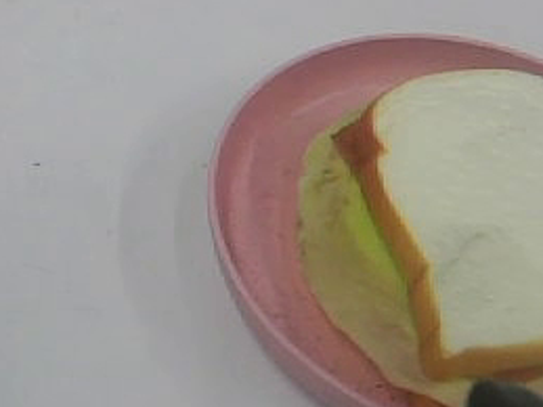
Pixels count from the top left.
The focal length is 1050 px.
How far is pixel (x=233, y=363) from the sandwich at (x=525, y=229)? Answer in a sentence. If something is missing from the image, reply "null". Going straight from pixel (x=233, y=363) to the sandwich at (x=525, y=229) covers 12.0cm.
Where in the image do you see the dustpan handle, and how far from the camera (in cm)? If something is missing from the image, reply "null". null
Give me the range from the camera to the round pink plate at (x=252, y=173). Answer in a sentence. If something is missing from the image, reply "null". The round pink plate at (x=252, y=173) is at a depth of 45.1cm.
